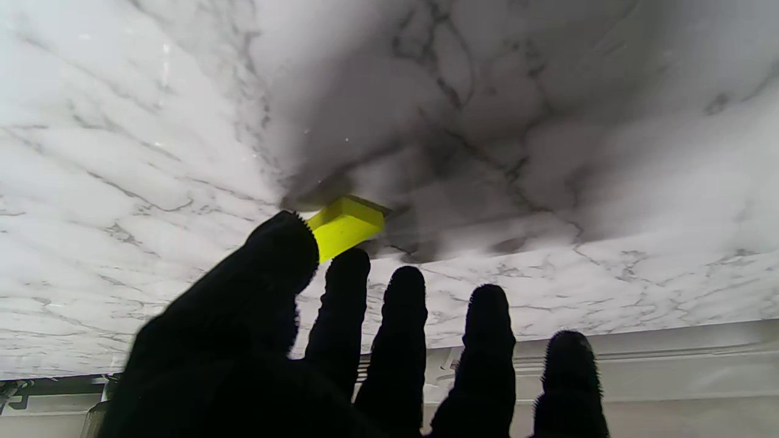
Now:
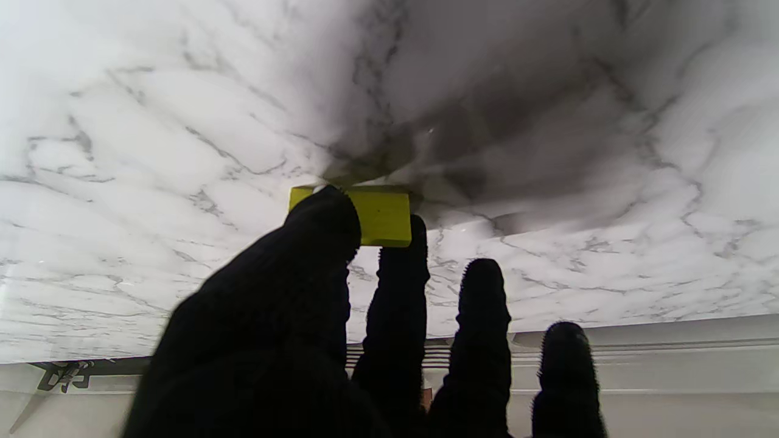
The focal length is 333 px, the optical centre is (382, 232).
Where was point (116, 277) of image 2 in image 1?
[43, 299]
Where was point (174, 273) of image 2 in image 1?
[104, 295]
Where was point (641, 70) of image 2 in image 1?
[487, 139]
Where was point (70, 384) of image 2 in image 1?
[7, 405]
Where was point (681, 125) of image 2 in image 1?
[539, 179]
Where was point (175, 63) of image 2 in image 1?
[66, 123]
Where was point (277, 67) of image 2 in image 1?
[163, 129]
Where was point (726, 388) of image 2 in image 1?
[653, 396]
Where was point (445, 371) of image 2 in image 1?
hidden
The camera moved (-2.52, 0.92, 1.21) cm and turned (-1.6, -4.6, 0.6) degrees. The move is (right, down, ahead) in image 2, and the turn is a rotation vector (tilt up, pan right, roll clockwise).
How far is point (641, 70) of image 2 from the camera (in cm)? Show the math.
Same point in image 1: (487, 139)
Lens distortion: small
Corrected for the turn = (487, 139) rotated by (1.6, 4.6, -0.6) degrees = (517, 125)
Disparity in x = 517 − 641 = -124 px
Pixels from centre = 517 − 382 = 135 px
Depth = (focal length × move right − pixels from centre × move ahead) ÷ disparity = (333 × (-2.52) − 135 × 1.21) ÷ (-124) = (-839.16 − 163.35) ÷ (-124) = -1002.51 ÷ (-124) = 8.1 cm
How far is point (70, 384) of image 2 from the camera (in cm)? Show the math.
Same point in image 1: (7, 405)
Lens distortion: too large to triangulate
Depth ≈ 71.1 cm
